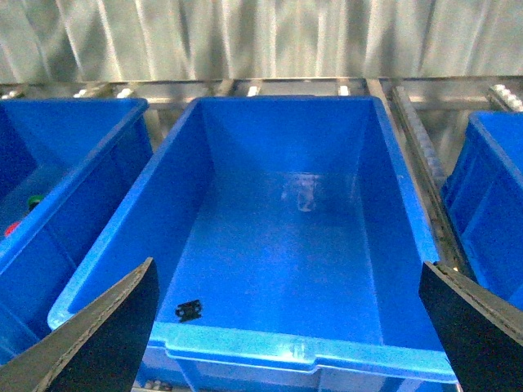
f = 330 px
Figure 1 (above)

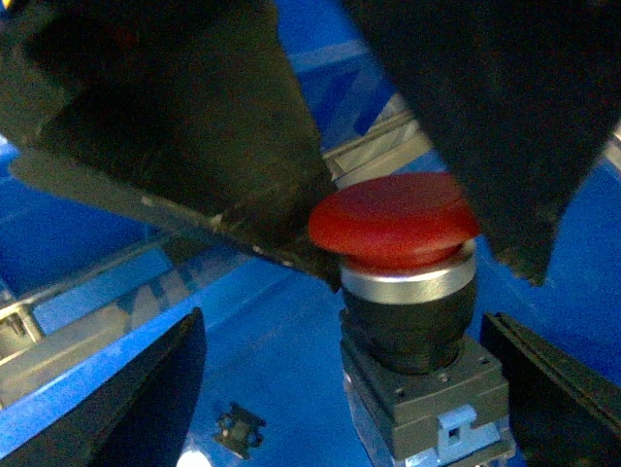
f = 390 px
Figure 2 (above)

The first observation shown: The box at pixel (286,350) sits 17.1 centimeters from the gripper's fingertips.
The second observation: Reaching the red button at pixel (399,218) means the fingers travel 0.7 centimeters to the right, 4.0 centimeters up and 1.8 centimeters back.
